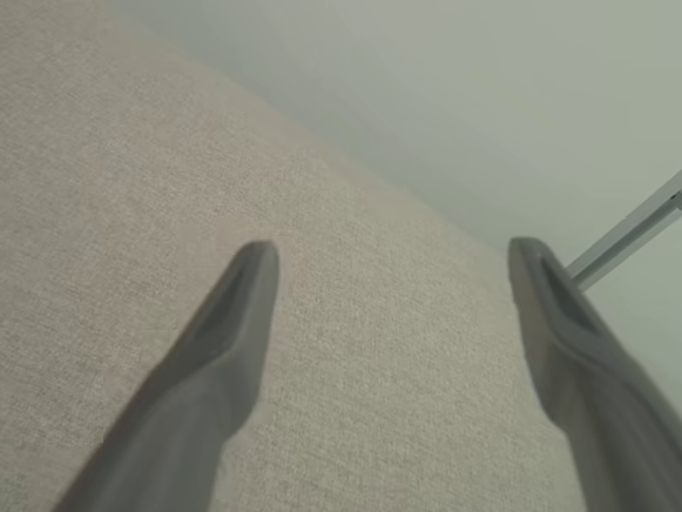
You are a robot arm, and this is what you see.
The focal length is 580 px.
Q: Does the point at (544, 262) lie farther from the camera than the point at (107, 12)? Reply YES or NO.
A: NO
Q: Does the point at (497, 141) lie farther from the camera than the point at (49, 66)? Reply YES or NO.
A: YES
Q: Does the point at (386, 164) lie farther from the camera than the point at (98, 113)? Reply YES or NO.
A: YES
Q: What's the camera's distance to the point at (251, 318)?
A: about 92 mm
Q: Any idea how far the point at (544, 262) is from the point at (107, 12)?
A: about 399 mm
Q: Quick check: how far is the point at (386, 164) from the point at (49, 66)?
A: about 529 mm
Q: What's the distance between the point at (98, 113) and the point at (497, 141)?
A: about 575 mm
